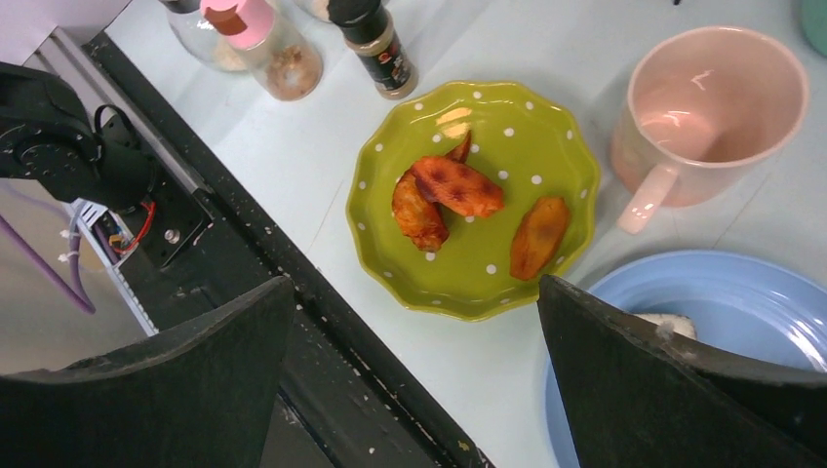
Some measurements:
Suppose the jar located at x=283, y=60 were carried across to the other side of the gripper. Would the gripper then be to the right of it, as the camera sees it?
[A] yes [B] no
B
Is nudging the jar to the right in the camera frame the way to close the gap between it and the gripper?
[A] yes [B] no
A
